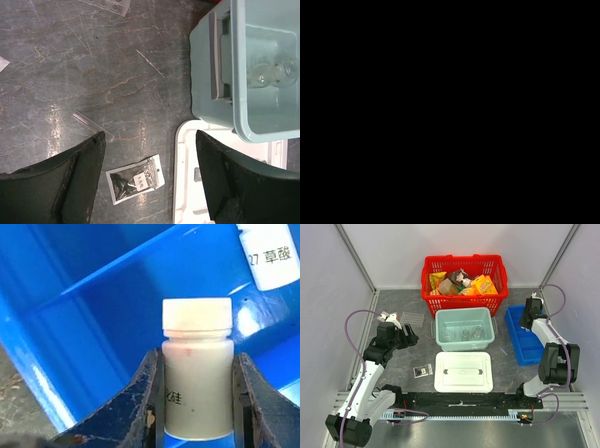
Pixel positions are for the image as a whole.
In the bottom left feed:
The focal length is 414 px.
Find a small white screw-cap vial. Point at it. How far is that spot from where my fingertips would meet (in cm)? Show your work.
Where the fingertips would meet: at (200, 361), depth: about 14.9 cm
Small white screw-cap vial: at (197, 385), depth: about 12.9 cm
Ahead = object depth - fingertip depth = 12.9 - 14.9 = -2.0 cm
Right of the fingertips: about -0.1 cm
Down from the fingertips: about 0.5 cm
Distance = sqrt(ahead^2 + right^2 + down^2) = sqrt((-2.0)^2 + (-0.1)^2 + 0.5^2) = 2.1 cm
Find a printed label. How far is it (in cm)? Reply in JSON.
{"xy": [267, 243], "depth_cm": 20.1}
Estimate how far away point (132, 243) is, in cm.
22.4
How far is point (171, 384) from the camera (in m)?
0.133
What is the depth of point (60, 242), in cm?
22.2
